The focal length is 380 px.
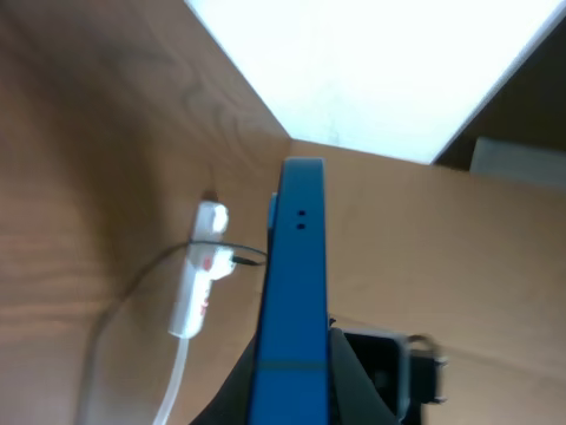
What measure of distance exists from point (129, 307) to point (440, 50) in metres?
0.460

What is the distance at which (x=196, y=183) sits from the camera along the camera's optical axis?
552 millimetres

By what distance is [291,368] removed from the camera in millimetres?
65

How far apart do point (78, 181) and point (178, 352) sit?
1.227ft

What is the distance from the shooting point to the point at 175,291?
1.852 ft

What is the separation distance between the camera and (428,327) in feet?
2.854

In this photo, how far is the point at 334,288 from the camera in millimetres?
940

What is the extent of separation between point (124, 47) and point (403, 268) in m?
0.748

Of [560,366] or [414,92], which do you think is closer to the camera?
[414,92]

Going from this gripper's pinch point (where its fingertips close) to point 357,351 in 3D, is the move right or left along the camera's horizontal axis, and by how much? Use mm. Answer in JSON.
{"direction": "right", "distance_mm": 35}

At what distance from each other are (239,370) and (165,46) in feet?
1.345

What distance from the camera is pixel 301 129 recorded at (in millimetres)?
890

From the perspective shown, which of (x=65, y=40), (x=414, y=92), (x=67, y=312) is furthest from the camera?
(x=414, y=92)

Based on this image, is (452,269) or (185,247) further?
(452,269)

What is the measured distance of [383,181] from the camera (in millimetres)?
925

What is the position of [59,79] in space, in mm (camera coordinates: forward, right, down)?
(294, -167, -100)

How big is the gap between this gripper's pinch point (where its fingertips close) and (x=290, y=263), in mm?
27

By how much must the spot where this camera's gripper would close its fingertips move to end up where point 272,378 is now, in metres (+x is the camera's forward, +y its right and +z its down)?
(-0.031, -0.006, -0.006)

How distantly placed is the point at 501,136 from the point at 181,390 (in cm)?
104.2

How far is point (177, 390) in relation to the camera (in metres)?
0.630

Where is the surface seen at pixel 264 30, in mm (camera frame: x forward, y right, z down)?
(457, -21, -217)

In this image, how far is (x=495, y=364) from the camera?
0.826 m

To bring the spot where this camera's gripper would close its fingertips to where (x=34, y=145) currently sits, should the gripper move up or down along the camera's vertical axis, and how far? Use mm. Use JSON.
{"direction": "up", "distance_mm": 83}

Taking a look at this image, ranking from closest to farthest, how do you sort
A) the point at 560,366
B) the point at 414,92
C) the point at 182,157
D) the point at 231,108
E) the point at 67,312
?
the point at 67,312 → the point at 182,157 → the point at 414,92 → the point at 231,108 → the point at 560,366

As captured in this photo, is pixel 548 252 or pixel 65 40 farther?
pixel 548 252

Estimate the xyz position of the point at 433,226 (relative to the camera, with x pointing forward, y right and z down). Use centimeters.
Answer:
(88.2, 35.3, 3.2)

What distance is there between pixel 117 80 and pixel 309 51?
243mm
